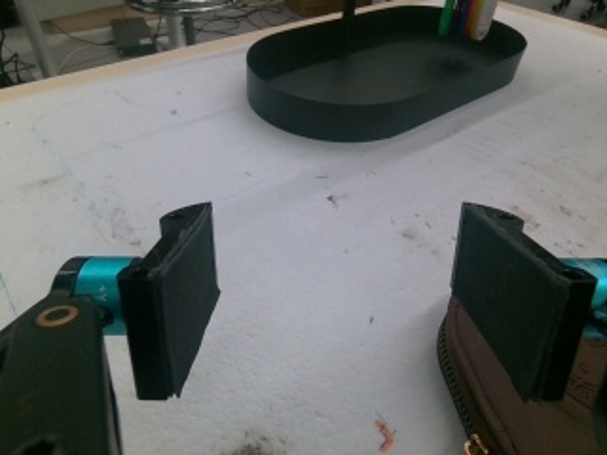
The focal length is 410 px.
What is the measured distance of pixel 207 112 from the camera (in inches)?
12.78

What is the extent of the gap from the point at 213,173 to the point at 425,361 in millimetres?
171

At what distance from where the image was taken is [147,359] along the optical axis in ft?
0.25

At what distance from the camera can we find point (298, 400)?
0.533ft

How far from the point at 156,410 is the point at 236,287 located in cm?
6.5

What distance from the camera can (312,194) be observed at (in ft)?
0.84

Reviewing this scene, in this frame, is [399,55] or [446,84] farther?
[399,55]

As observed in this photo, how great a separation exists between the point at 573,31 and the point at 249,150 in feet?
1.60

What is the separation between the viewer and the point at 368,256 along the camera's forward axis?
0.22m

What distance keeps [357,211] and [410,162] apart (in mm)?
69

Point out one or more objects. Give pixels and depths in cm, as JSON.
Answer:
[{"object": "pouch", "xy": [467, 378], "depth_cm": 16.3}]

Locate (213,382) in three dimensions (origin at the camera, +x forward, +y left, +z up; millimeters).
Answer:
(166, 37, -63)

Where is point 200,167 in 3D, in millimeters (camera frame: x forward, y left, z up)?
(272, 68, 39)

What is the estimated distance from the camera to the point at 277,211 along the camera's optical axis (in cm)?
24.4

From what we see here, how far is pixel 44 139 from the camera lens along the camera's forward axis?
11.34 inches

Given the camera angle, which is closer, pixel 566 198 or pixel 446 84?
pixel 566 198

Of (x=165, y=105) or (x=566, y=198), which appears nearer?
(x=566, y=198)

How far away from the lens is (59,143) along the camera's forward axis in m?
0.28
